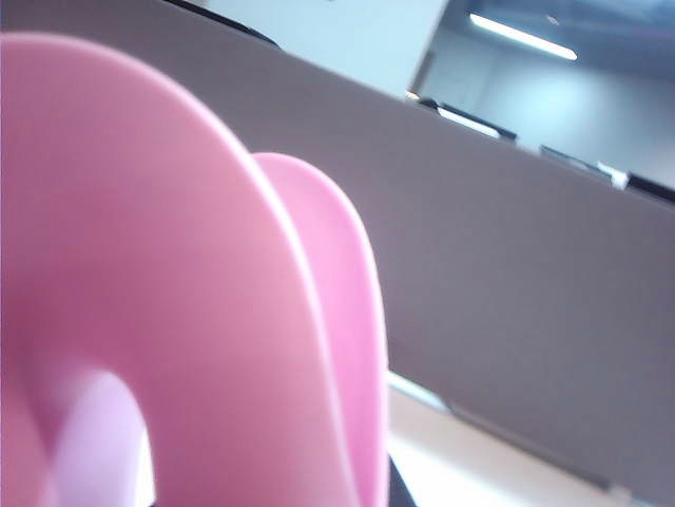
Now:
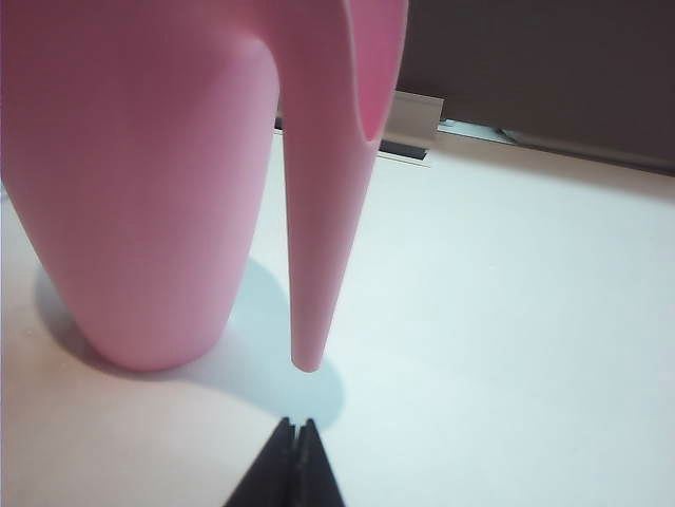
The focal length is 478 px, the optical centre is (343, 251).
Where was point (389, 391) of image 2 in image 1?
out of view
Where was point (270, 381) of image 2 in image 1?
out of view
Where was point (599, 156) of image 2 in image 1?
[534, 456]
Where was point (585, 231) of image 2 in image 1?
out of view
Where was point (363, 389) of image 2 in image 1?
out of view
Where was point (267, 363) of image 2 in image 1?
out of view
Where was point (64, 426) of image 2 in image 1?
out of view
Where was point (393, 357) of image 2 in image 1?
out of view
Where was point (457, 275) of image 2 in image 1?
out of view
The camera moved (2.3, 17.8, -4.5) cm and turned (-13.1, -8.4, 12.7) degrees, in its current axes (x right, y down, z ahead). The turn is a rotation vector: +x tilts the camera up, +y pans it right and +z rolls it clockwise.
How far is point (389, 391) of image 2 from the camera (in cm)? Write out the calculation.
Same point in image 1: out of view, so can't triangulate
Estimated depth ≈ 25.7 cm
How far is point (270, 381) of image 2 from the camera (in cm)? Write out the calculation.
Same point in image 1: out of view, so can't triangulate
Estimated depth ≈ 25.3 cm
